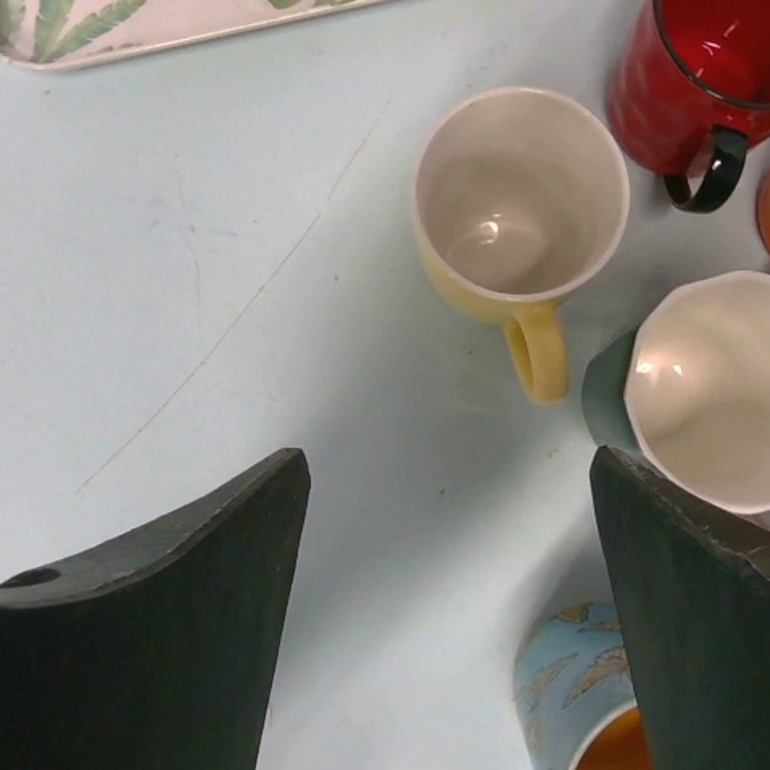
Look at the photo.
(1) For the gripper to distance itself from the mug @ column 519, row 202, does it need to move left or right?
Solution: left
(2) is the robot hand on the right or left of the tray @ column 33, row 33 in this shot?
Solution: right
(3) Which direction in the image, down or up, should the tray @ column 33, row 33 be moved toward the mug @ column 519, row 202?
Solution: down
